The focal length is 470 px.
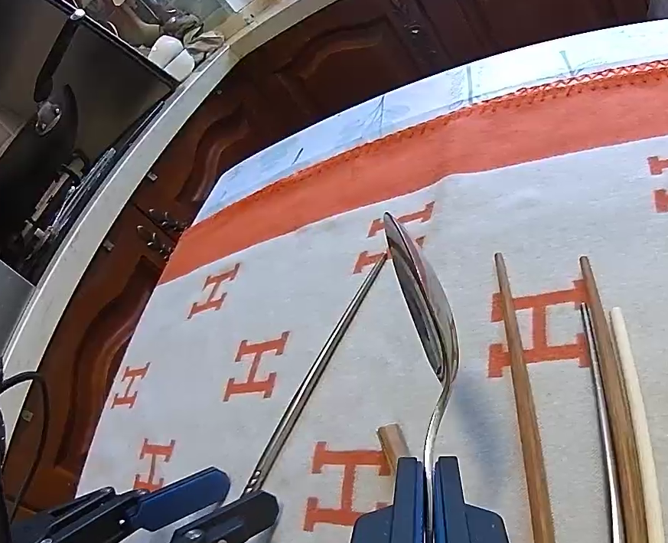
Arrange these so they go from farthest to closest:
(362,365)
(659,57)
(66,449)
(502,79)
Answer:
(66,449) > (502,79) > (659,57) > (362,365)

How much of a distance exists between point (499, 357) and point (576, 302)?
4.1 centimetres

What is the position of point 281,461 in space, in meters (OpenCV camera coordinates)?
(-0.029, 0.094, 0.224)

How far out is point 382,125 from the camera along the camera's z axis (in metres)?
0.405

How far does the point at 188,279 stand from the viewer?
437 mm

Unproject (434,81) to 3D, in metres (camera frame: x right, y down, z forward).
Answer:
(0.087, -0.184, 0.418)

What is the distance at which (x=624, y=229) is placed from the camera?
7.40 inches

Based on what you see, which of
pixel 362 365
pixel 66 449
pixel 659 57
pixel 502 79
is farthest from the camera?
pixel 66 449

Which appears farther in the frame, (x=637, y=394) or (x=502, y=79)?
(x=502, y=79)

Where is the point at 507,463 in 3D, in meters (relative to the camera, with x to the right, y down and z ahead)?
(0.063, 0.070, 0.155)

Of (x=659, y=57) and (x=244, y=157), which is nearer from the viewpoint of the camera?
(x=659, y=57)

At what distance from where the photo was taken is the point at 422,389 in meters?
0.200

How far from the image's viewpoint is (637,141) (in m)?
0.218

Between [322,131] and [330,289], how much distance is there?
251 millimetres

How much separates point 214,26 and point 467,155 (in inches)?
36.57

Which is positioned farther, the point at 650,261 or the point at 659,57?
the point at 659,57

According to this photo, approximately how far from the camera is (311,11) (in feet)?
2.477

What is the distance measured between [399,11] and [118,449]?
75.3 centimetres

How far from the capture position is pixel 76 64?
733mm

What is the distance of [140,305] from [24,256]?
21.9cm

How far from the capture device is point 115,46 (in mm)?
740

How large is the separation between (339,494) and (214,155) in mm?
688

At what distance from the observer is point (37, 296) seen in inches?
18.38
